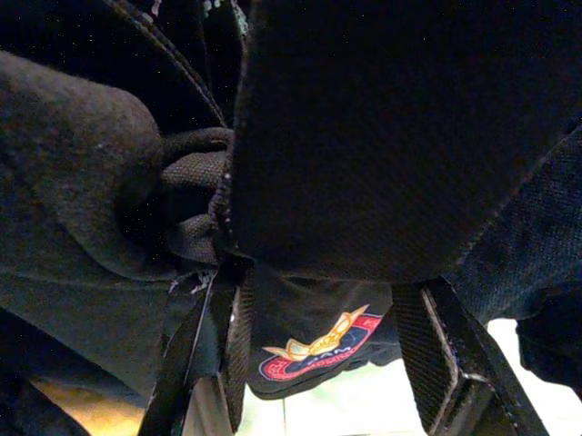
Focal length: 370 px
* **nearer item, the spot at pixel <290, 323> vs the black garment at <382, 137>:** the black garment at <382, 137>
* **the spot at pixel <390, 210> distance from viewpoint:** 2.5 in
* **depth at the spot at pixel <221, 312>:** 3.0 in
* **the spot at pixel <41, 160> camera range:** 2.5 in
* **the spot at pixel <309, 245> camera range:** 2.8 in
